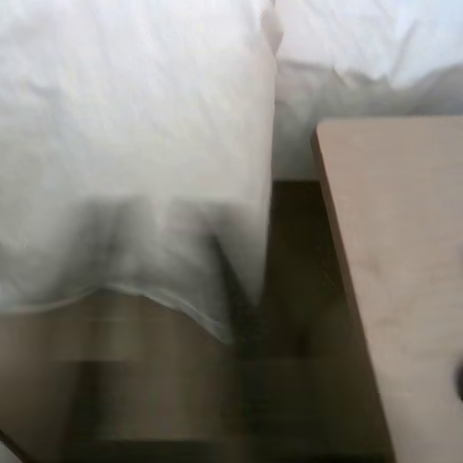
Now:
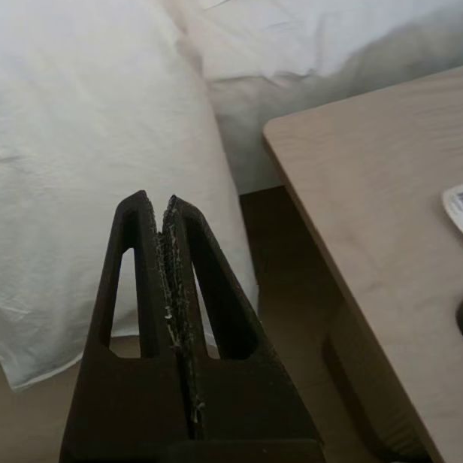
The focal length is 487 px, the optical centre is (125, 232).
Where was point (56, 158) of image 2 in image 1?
[99, 105]
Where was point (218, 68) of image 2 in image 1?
[291, 48]
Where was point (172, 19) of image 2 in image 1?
out of view
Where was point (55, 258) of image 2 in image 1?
[68, 206]
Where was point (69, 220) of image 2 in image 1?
[94, 173]
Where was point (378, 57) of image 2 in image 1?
[456, 81]
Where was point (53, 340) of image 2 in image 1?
[44, 282]
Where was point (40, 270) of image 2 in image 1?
[50, 213]
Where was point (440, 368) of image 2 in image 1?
[426, 420]
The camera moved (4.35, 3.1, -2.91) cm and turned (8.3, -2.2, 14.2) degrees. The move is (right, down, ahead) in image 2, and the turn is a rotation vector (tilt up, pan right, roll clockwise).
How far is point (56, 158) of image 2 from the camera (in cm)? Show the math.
Match in image 1: (99, 105)
Lens distortion: small
Without the rotation = (99, 105) rotated by (-8.3, 2.2, -14.2) degrees = (97, 185)
Shift in x = 97 - 56 = 41 px
Pixels from centre = 97 - 125 = -28 px
Depth = (focal length · move right - pixels from centre · move ahead) / shift = (487 · 4.35 - (-28) · (-2.91)) / 41 = (2118.45 - 81.48) / 41 = 2036.97 / 41 = 49.7 cm
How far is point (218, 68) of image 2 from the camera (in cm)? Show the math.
Match in image 1: (291, 48)
Lens distortion: small
Without the rotation = (291, 48) rotated by (-8.3, 2.2, -14.2) degrees = (263, 87)
Shift in x = 263 - 218 = 45 px
Pixels from centre = 263 - 125 = 138 px
Depth = (focal length · move right - pixels from centre · move ahead) / shift = (487 · 4.35 - 138 · (-2.91)) / 45 = (2118.45 - (-401.58)) / 45 = 2520.03 / 45 = 56.0 cm
